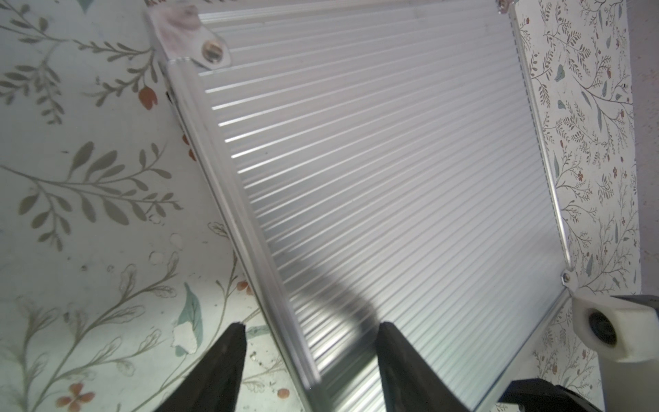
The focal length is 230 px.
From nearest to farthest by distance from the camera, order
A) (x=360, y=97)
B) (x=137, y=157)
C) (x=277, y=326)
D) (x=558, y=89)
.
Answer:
(x=277, y=326)
(x=360, y=97)
(x=137, y=157)
(x=558, y=89)

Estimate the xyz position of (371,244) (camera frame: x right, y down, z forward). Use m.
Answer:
(0.021, 0.015, 0.090)

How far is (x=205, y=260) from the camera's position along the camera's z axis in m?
0.12

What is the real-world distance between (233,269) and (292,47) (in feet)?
0.35

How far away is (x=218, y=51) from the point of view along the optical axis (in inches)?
2.83

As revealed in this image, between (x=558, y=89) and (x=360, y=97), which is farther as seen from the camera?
(x=558, y=89)

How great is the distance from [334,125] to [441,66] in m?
0.07

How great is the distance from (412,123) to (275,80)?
0.209ft

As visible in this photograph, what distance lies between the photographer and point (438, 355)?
10.2cm

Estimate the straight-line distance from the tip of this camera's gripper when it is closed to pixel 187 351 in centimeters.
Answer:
7.5

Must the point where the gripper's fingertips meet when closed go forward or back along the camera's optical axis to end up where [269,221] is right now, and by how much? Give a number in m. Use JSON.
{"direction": "back", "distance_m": 0.023}

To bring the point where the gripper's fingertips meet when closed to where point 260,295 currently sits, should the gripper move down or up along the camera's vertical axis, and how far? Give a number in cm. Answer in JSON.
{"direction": "up", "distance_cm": 2.5}

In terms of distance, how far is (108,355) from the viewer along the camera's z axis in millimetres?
107

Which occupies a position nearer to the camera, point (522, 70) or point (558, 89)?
point (522, 70)

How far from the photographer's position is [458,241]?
113mm

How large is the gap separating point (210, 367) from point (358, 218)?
6.6 cm

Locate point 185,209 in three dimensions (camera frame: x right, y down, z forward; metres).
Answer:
(-0.070, 0.003, 0.123)

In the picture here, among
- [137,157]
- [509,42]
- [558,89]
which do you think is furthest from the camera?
[558,89]

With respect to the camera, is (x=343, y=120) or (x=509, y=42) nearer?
(x=343, y=120)

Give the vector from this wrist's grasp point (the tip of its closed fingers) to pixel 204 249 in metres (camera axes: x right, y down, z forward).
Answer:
(-0.061, -0.027, 0.030)

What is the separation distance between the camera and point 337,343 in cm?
7.8

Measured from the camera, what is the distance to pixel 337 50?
90 mm

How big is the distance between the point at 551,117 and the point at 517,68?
0.23 meters

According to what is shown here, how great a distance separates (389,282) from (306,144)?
6.0 cm

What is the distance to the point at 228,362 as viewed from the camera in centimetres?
7.6

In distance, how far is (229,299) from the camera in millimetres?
129

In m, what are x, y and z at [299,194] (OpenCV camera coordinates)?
(-0.006, -0.003, 0.079)
